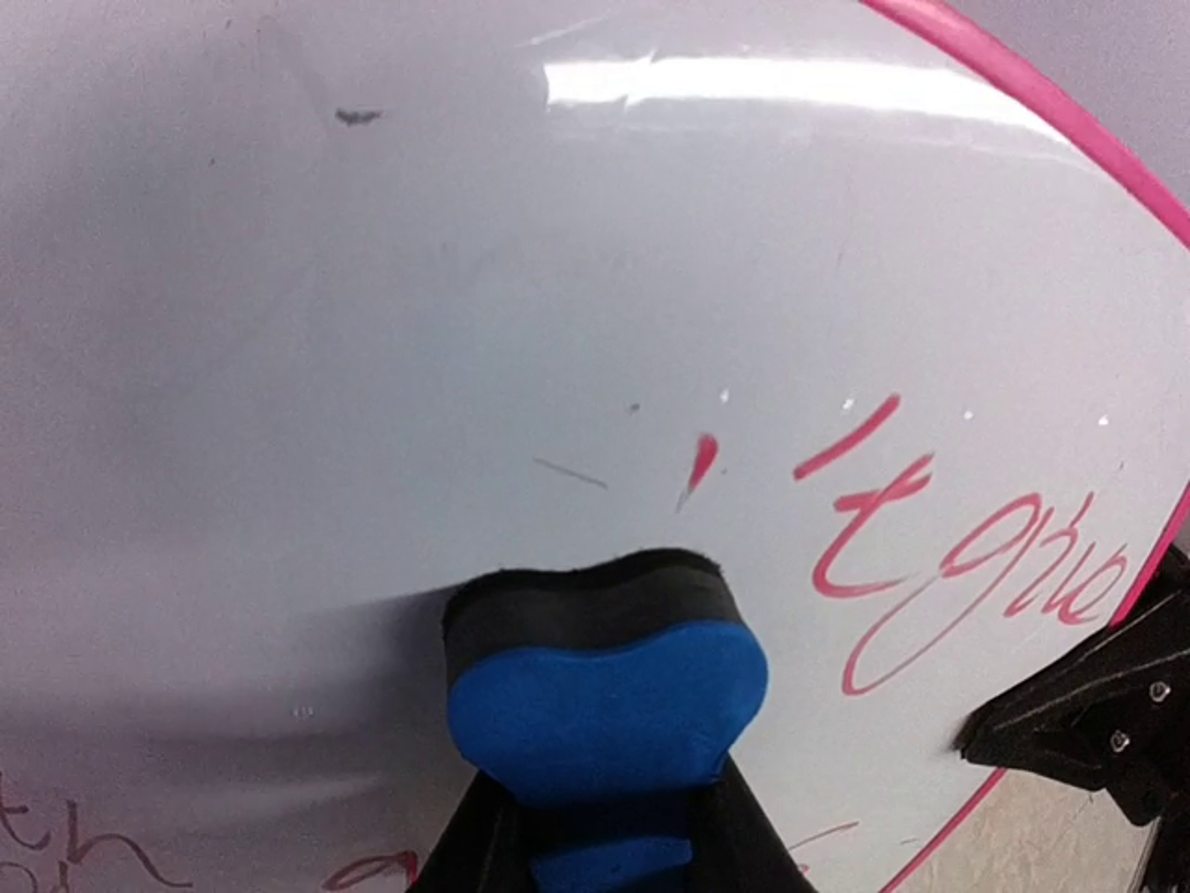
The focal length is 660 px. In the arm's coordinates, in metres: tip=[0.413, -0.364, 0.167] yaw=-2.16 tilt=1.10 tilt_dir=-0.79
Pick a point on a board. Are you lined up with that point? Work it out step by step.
Board: at (395, 306)
Where the gripper would land if it went straight down: (604, 773)
Error right in the picture: about -0.041 m
Error up in the picture: about 0.040 m
Picture right, in the arm's axes = (cos(yaw), sin(yaw)) = (cos(-2.16), sin(-2.16)) = (-0.556, -0.831)
Picture up, in the arm's axes = (-sin(yaw), cos(yaw)) = (0.831, -0.556)
Move = error right * picture right + error up * picture up = -0.041 * (-0.556, -0.831) + 0.040 * (0.831, -0.556) = (0.056, 0.012) m
Target = tip + move = (0.413, -0.364) + (0.056, 0.012) = (0.469, -0.352) m
Length of the move = sqrt(0.056^2 + 0.012^2) = 0.057 m
Lined up (within 0.02 m)? 0.057 >= 0.02, so no
